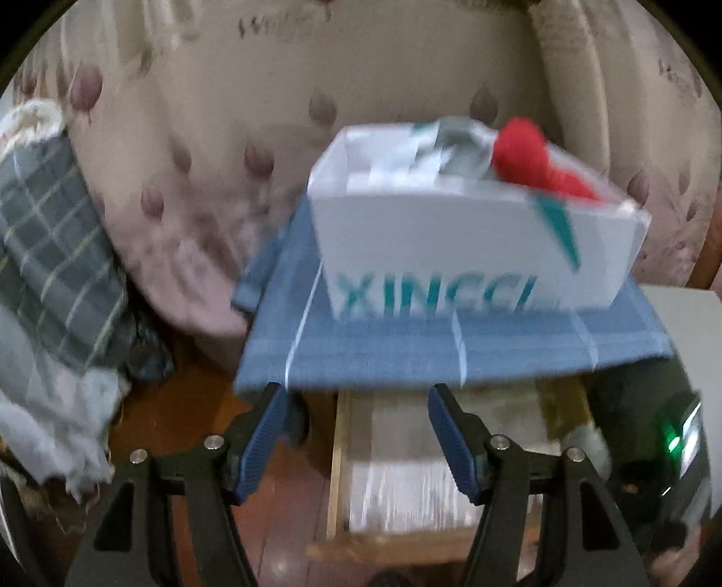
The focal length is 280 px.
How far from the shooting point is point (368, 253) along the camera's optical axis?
0.184 m

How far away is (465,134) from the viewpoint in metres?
0.188

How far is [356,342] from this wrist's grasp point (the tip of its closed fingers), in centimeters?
7.8

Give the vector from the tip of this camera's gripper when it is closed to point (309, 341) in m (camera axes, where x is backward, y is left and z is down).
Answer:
(-0.083, 0.037, -0.011)

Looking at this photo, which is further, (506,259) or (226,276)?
(226,276)

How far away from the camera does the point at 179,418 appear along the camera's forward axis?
2.176ft

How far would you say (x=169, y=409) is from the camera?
683mm

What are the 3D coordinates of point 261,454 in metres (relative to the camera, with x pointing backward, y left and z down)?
(-0.079, 0.031, 0.047)

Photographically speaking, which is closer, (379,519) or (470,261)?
(470,261)

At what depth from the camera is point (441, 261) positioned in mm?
184

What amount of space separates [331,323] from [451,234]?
4.64 inches

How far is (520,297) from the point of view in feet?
0.664

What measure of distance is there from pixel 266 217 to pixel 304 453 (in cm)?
54.0

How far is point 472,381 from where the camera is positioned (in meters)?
0.177

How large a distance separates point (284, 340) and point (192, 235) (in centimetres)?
45.2

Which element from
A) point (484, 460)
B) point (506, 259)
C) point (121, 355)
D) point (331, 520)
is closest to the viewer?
point (484, 460)

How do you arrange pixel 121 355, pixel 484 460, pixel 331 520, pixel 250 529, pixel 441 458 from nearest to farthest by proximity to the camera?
pixel 484 460 → pixel 331 520 → pixel 441 458 → pixel 250 529 → pixel 121 355

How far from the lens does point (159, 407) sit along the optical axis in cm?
68.8

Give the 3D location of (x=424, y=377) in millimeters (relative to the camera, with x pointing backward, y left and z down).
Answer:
(-182, -46, 46)

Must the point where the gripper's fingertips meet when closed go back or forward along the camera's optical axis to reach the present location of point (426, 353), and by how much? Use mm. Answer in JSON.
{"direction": "forward", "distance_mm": 61}

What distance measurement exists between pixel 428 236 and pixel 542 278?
105 millimetres

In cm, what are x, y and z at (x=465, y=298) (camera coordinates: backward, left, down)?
(-20.8, -8.6, -1.0)

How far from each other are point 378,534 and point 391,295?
0.303 metres

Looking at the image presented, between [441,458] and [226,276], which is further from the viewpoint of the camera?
[226,276]

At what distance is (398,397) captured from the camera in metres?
0.407

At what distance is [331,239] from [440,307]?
103 millimetres

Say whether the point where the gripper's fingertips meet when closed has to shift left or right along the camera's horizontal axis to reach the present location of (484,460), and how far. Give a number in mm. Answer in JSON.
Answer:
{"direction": "right", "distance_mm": 37}
